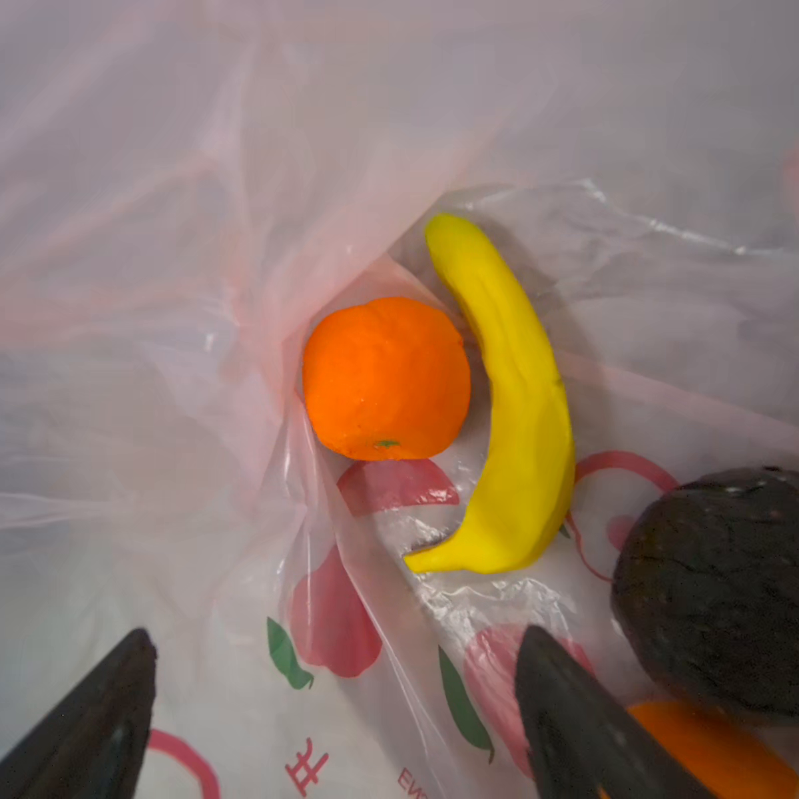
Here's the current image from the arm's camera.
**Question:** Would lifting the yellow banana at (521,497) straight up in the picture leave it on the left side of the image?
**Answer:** No

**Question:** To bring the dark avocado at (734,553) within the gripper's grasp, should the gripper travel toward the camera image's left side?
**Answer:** No

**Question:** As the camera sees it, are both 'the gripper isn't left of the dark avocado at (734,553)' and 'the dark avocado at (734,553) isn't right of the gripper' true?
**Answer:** No

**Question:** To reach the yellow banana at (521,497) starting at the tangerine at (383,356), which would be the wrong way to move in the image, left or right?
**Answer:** Left

